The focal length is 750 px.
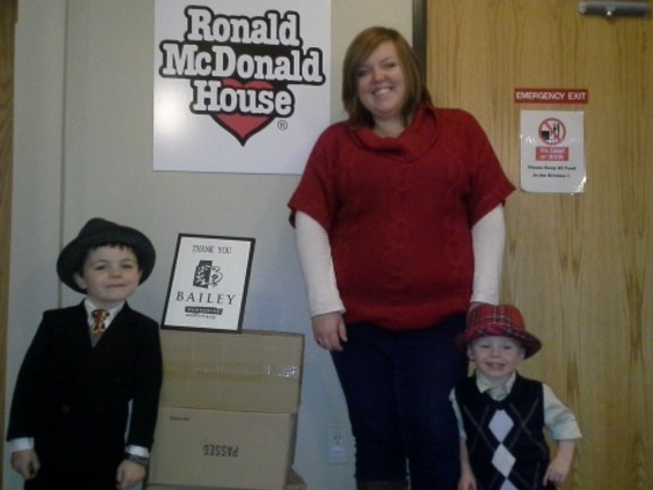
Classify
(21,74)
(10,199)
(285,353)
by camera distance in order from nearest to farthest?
(285,353) → (21,74) → (10,199)

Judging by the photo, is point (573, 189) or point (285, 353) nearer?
point (285, 353)

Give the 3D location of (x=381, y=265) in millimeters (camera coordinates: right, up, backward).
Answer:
(122, -45, -1687)

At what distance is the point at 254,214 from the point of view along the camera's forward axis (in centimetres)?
217

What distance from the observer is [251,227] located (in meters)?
2.17

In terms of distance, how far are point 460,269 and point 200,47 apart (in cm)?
103

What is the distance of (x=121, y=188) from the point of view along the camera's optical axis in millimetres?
2148

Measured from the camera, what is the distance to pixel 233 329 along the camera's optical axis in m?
1.71

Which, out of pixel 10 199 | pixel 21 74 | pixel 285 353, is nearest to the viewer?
pixel 285 353

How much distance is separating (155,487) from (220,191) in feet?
2.84

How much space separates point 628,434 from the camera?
224 centimetres

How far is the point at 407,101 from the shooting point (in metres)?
1.80

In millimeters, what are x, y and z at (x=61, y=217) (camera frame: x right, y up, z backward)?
(-735, 74, -2103)

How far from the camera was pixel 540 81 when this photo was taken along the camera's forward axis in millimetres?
2285

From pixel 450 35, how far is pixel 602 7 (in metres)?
0.48

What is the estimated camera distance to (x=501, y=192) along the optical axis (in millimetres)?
1770

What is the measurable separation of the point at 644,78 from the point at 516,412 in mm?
1247

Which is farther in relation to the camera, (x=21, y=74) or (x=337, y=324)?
(x=21, y=74)

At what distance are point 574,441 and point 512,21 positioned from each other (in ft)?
4.22

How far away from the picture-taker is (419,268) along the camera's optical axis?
1.67 m

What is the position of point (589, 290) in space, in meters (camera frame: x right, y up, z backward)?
(0.79, -0.14, -2.26)

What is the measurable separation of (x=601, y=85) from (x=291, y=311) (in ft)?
3.82
